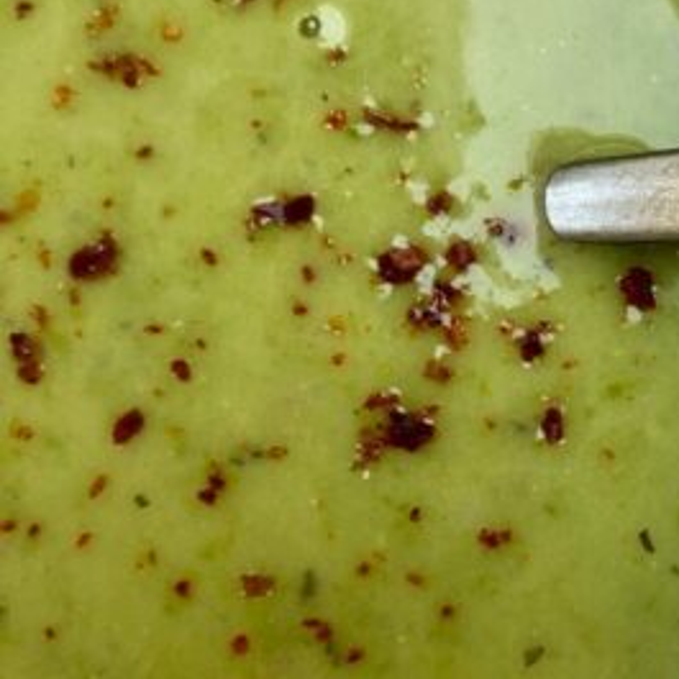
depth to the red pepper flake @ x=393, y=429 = 10 inches
